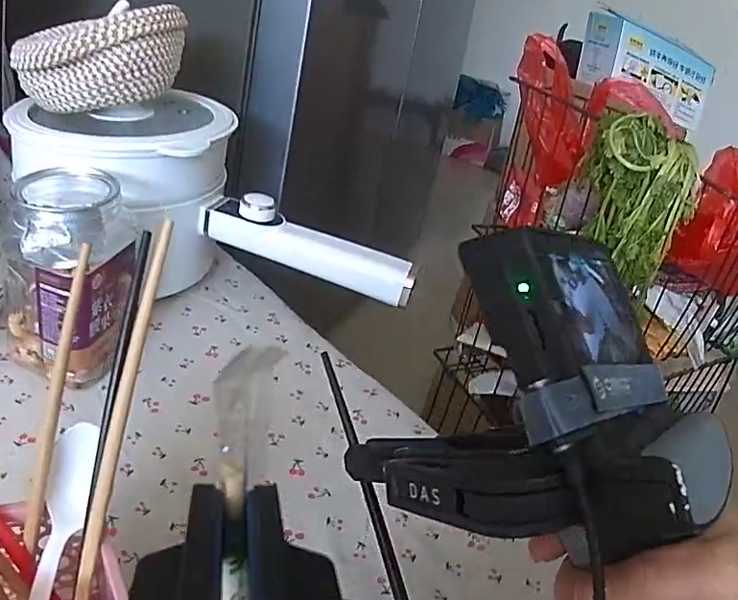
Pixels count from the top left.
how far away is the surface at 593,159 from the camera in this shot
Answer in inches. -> 19.6 in from the camera.
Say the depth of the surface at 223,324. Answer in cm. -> Maybe 57.1 cm.
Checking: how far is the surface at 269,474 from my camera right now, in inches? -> Close to 16.6 in.
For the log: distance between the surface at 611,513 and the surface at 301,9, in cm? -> It comes to 61.4 cm.
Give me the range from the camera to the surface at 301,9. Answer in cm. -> The depth is 61.2 cm.
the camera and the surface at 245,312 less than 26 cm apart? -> nope
